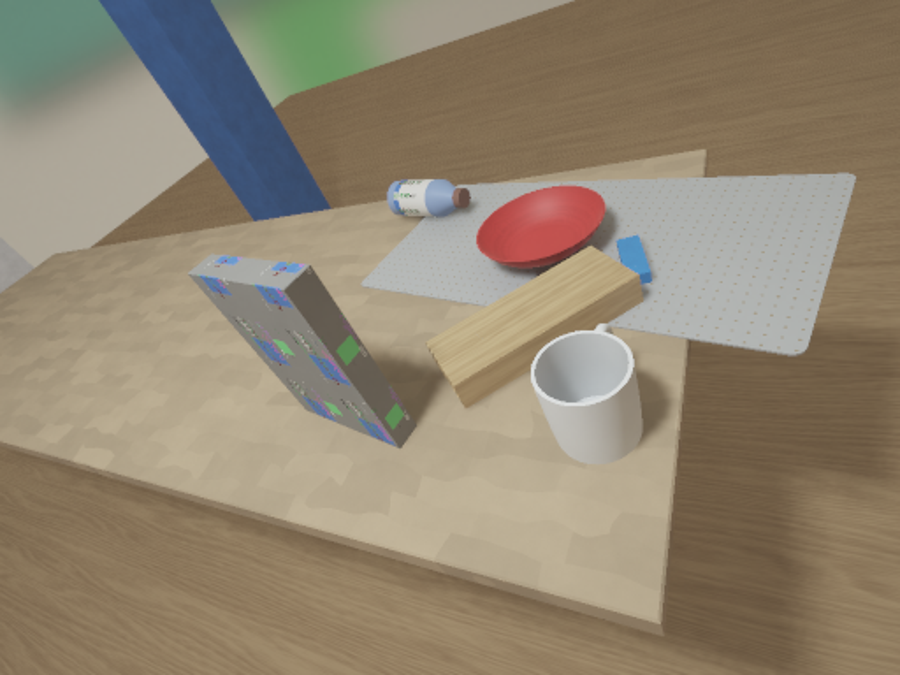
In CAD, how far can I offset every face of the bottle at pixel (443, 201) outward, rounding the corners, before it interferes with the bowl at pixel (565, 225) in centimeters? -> about 10 centimeters
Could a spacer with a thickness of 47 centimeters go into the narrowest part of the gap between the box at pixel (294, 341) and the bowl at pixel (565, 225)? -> no
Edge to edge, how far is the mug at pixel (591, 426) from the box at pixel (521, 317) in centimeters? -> about 5 centimeters
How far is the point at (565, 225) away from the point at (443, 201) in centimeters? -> about 21 centimeters
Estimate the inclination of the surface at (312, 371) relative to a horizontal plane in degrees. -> about 90°
